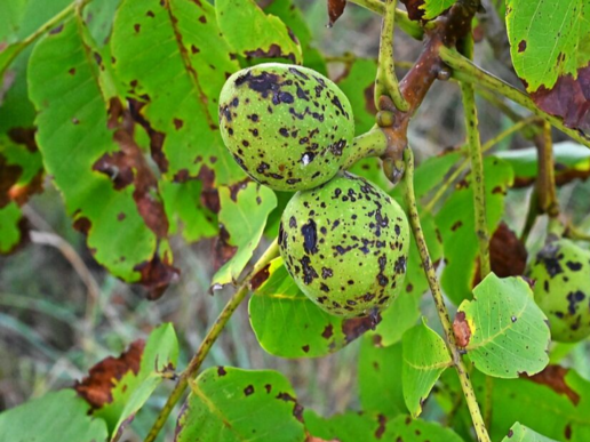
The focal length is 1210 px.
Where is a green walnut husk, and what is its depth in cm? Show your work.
Pixel: (345, 246)
Edges: (320, 186), (376, 313)
Size in pixels = √((376 − 320)² + (313 − 186)²) = 139 px
Physical size ≈ 4.3 cm
Depth = focal length × physical size ÷ size in pixels = 1210 × 4.3 ÷ 139 = 37.4 cm
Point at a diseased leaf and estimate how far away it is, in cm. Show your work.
Pixel: (97, 163)
Edges: (45, 38), (154, 296)
Size in pixels = √((154 − 45)² + (296 − 38)²) = 280 px
Physical size ≈ 11.3 cm
Depth = focal length × physical size ÷ size in pixels = 1210 × 11.3 ÷ 280 = 48.8 cm
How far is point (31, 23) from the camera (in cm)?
48.5
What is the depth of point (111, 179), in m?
0.490
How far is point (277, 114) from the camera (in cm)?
36.2
